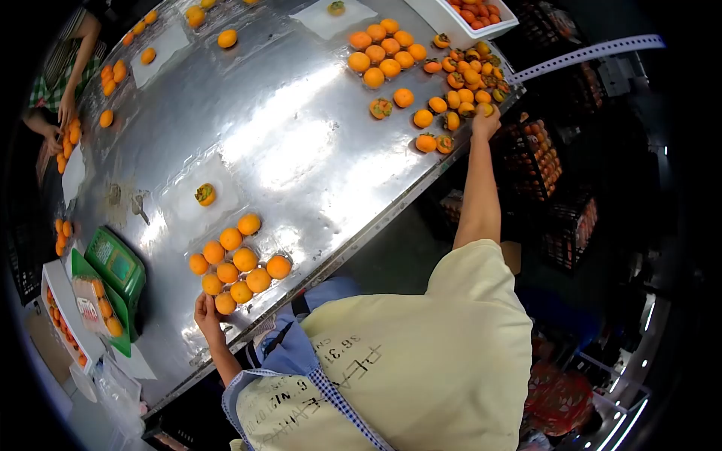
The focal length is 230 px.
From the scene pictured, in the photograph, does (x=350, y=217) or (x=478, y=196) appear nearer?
(x=478, y=196)

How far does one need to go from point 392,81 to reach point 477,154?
267mm

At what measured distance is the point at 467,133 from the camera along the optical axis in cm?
54.3

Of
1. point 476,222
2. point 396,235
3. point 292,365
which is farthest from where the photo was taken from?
point 396,235

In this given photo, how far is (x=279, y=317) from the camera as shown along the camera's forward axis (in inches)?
15.87

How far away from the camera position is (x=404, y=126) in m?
0.51

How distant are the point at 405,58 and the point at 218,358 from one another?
0.81 metres

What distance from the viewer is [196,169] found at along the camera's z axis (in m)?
0.41

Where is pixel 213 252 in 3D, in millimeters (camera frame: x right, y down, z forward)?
(-307, 61, 421)

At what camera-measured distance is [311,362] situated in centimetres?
21.4

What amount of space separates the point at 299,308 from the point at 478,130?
20.59 inches

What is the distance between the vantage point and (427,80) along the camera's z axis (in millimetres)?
505

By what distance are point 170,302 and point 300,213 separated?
0.43m

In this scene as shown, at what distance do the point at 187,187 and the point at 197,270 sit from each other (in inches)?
7.36

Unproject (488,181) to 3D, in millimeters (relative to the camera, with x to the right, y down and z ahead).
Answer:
(243, -80, 379)

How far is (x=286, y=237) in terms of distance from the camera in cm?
48.4

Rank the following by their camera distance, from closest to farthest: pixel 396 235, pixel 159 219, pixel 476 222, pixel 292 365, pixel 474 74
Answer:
pixel 292 365, pixel 476 222, pixel 159 219, pixel 474 74, pixel 396 235

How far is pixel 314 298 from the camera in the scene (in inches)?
17.02

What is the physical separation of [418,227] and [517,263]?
795mm

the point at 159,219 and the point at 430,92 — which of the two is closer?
the point at 159,219

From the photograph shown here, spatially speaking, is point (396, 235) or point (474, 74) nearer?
point (474, 74)

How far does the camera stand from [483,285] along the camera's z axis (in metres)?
0.22

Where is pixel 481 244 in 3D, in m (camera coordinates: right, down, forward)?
(0.168, 0.028, 0.280)
